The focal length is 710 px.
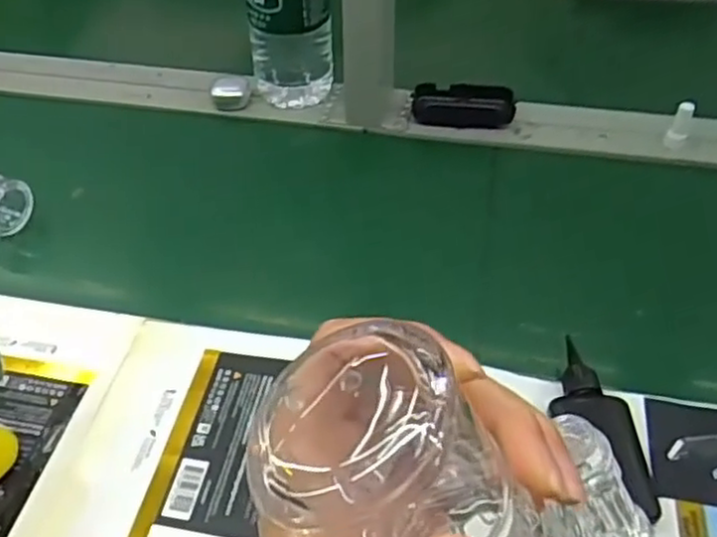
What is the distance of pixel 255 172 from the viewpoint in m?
0.746

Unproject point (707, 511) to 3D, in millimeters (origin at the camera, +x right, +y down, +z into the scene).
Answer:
(228, 159, 469)

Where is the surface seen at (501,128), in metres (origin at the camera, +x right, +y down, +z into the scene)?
(0.155, -0.153, 0.773)

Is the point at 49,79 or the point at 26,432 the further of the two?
the point at 49,79

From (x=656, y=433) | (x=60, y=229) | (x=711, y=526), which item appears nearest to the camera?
(x=711, y=526)

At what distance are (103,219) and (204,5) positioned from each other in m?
1.142

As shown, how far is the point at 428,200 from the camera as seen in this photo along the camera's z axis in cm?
70.9

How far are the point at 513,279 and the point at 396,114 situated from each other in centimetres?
26.5

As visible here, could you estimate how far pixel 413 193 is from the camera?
0.722 meters

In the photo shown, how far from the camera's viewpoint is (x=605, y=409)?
1.663ft

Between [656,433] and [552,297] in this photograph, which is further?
[552,297]

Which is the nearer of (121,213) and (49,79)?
(121,213)

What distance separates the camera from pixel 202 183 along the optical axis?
74.0cm

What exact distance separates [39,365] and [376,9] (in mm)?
444

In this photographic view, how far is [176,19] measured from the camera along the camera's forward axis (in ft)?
5.713

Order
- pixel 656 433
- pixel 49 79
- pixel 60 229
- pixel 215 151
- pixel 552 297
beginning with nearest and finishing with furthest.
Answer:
pixel 656 433
pixel 552 297
pixel 60 229
pixel 215 151
pixel 49 79

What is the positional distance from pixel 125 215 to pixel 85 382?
0.217m

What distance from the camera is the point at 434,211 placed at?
69.5 centimetres

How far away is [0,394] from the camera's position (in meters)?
0.533

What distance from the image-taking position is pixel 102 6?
1808 millimetres

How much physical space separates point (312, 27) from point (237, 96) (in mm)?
119

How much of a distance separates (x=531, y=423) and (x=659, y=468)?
0.355 meters

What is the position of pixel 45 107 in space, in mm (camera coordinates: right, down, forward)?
(-355, -183, 795)
